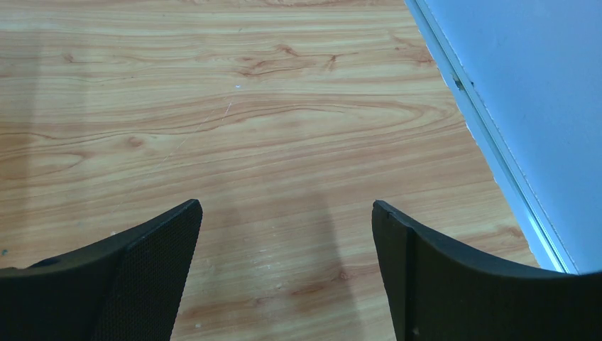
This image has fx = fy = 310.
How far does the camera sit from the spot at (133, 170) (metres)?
Approx. 0.190 metres.
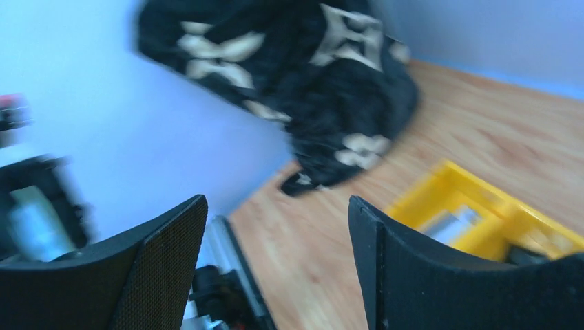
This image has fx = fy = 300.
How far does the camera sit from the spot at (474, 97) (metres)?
Approx. 0.651 metres.
